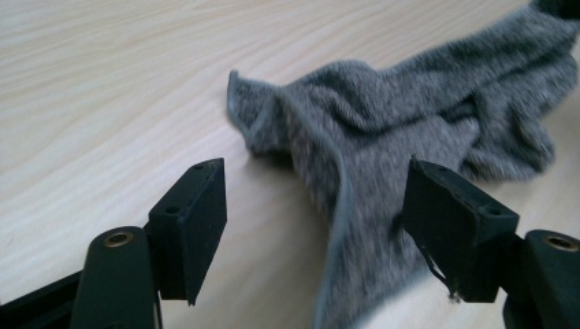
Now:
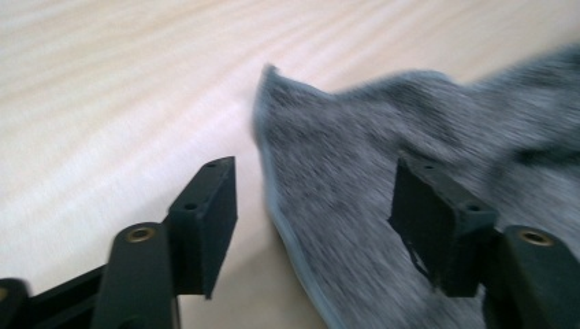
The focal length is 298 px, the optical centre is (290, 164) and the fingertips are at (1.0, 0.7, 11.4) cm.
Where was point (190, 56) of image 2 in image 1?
[156, 67]
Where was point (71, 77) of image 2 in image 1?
[55, 83]
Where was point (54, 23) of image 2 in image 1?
[42, 42]
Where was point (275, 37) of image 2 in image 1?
[227, 52]
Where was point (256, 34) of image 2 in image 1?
[212, 51]
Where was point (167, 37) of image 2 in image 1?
[138, 53]
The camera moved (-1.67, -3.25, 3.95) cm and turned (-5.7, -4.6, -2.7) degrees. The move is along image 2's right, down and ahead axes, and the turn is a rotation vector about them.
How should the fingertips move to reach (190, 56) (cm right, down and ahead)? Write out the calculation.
Match in image 1: (156, 67)
Lens distortion: small
Corrected for the turn = (156, 67) rotated by (5.7, 4.6, 2.7) degrees = (185, 31)
Parallax in y = 31 − 56 = -25 px
Pixels from centre = 31 − 164 = -133 px
Depth = (focal length × move down − pixels from centre × move ahead) / parallax = (298 × (-3.25) − (-133) × 3.95) / (-25) = (-968.5 − (-525.35)) / (-25) = -443.15 / (-25) = 17.7 cm
Right of the camera = (x − centre x) × depth / focal length = (190 − 290) × 17.7 / 298 = -5.9 cm
Down from the camera = (y − centre y) × depth / focal length = (56 − 164) × 17.7 / 298 = -6.4 cm
From the fingertips = (right, down, depth) − fingertips = (-5.9, -6.4, 17.7) − (1.0, 0.7, 11.4) = (-6.9, -7.1, 6.3) cm
Is that point where the fingertips would close? no
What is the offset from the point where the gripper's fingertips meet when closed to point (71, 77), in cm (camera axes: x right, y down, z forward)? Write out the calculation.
Match in image 1: (55, 83)
Lens distortion: small
Corrected for the turn = (55, 83) rotated by (5.7, 4.6, 2.7) degrees = (89, 46)
Parallax in y = 46 − 77 = -31 px
Pixels from centre = 46 − 164 = -118 px
Depth = (focal length × move down − pixels from centre × move ahead) / parallax = (298 × (-3.25) − (-118) × 3.95) / (-31) = (-968.5 − (-466.1)) / (-31) = -502.4 / (-31) = 16.2 cm
Right of the camera = (x − centre x) × depth / focal length = (71 − 290) × 16.2 / 298 = -11.9 cm
Down from the camera = (y − centre y) × depth / focal length = (77 − 164) × 16.2 / 298 = -4.7 cm
From the fingertips = (right, down, depth) − fingertips = (-11.9, -4.7, 16.2) − (1.0, 0.7, 11.4) = (-12.9, -5.4, 4.8) cm
Is that point where the fingertips would close? no
